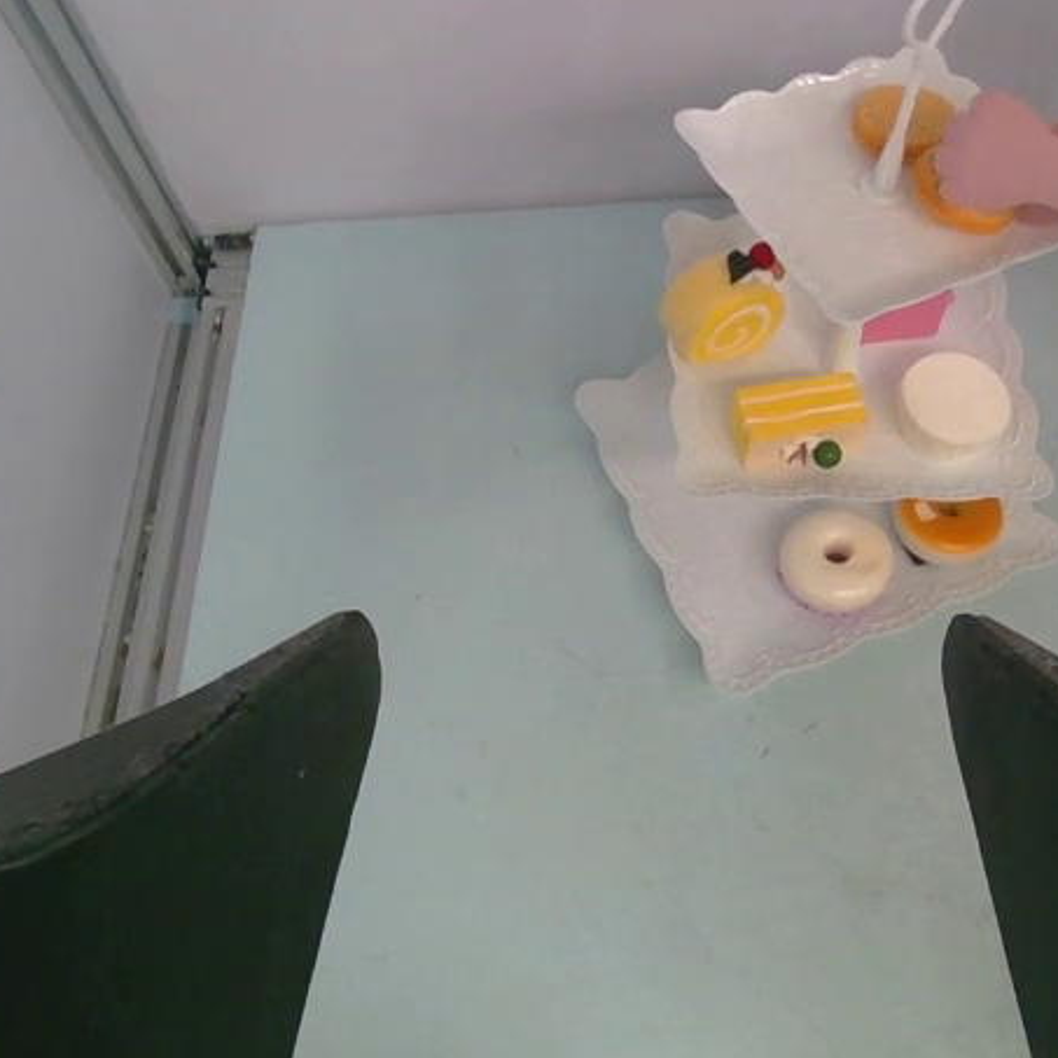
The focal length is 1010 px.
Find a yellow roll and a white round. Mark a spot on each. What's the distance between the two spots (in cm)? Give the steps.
Yellow roll: at (725, 311), depth ≈ 51.4 cm
White round: at (956, 402), depth ≈ 51.2 cm
Offset in the image plane ≈ 12.7 cm
Depth offset = 51.4 - 51.2 = 0.2 cm
Straight-line distance = √(offset in the image plane² + depth offset²) = √(12.7² + 0.2²) = 12.7 cm
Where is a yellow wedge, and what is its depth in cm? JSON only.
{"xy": [802, 407], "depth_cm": 50.6}
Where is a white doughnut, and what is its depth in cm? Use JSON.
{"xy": [834, 559], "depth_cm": 61.5}
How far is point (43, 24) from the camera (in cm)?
61.2
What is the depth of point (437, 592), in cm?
63.1
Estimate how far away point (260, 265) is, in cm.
77.0
